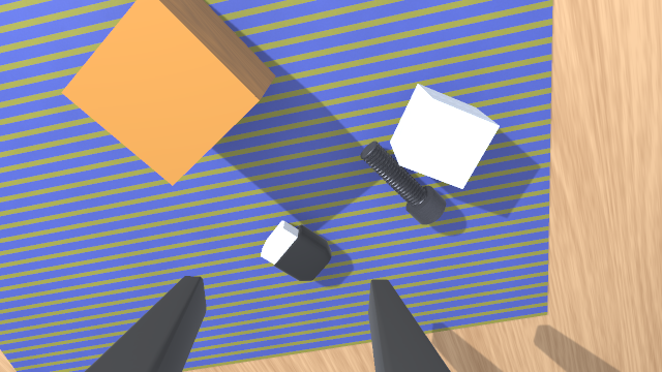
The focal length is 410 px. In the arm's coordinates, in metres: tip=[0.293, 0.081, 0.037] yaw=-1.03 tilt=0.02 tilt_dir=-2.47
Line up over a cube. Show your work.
Cube: at (170, 83)
Spot straight below the gripper: (303, 177)
Error right in the picture: about -0.046 m
Error up in the picture: about 0.059 m
Picture right, in the arm's axes = (cos(yaw), sin(yaw)) = (cos(-1.03), sin(-1.03)) = (0.515, -0.857)
Picture up, in the arm's axes = (-sin(yaw), cos(yaw)) = (0.857, 0.515)
Move = error right * picture right + error up * picture up = -0.046 * (0.515, -0.857) + 0.059 * (0.857, 0.515) = (0.027, 0.070) m
Goal = tip + move = (0.293, 0.081) + (0.027, 0.070) = (0.320, 0.151) m
Distance to move = sqrt(0.027^2 + 0.070^2) = 0.075 m
Already lined up (within 0.02 m)? 0.075 >= 0.02, so no
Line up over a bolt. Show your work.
Bolt: at (405, 185)
Spot straight below the gripper: (303, 177)
Error right in the picture: about 0.054 m
Error up in the picture: about 0.002 m
Picture right, in the arm's axes = (cos(yaw), sin(yaw)) = (cos(-1.03), sin(-1.03)) = (0.515, -0.857)
Picture up, in the arm's axes = (-sin(yaw), cos(yaw)) = (0.857, 0.515)
Move = error right * picture right + error up * picture up = 0.054 * (0.515, -0.857) + 0.002 * (0.857, 0.515) = (0.030, -0.045) m
Goal = tip + move = (0.293, 0.081) + (0.030, -0.045) = (0.323, 0.036) m
Distance to move = sqrt(0.030^2 + (-0.045)^2) = 0.054 m
Already lined up (within 0.02 m)? 0.054 >= 0.02, so no
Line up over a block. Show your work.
Block: at (442, 136)
Spot straight below the gripper: (303, 177)
Error right in the picture: about 0.064 m
Error up in the picture: about 0.034 m
Picture right, in the arm's axes = (cos(yaw), sin(yaw)) = (cos(-1.03), sin(-1.03)) = (0.515, -0.857)
Picture up, in the arm's axes = (-sin(yaw), cos(yaw)) = (0.857, 0.515)
Move = error right * picture right + error up * picture up = 0.064 * (0.515, -0.857) + 0.034 * (0.857, 0.515) = (0.062, -0.037) m
Goal = tip + move = (0.293, 0.081) + (0.062, -0.037) = (0.355, 0.044) m
Distance to move = sqrt(0.062^2 + (-0.037)^2) = 0.072 m
Already lined up (within 0.02 m)? 0.072 >= 0.02, so no
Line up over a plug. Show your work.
Plug: at (297, 251)
Spot straight below the gripper: (303, 177)
Error right in the picture: about -0.003 m
Error up in the picture: about -0.039 m
Picture right, in the arm's axes = (cos(yaw), sin(yaw)) = (cos(-1.03), sin(-1.03)) = (0.515, -0.857)
Picture up, in the arm's axes = (-sin(yaw), cos(yaw)) = (0.857, 0.515)
Move = error right * picture right + error up * picture up = -0.003 * (0.515, -0.857) + (-0.039) * (0.857, 0.515) = (-0.035, -0.018) m
Goal = tip + move = (0.293, 0.081) + (-0.035, -0.018) = (0.258, 0.063) m
Distance to move = sqrt((-0.035)^2 + (-0.018)^2) = 0.039 m
Already lined up (within 0.02 m)? 0.039 >= 0.02, so no
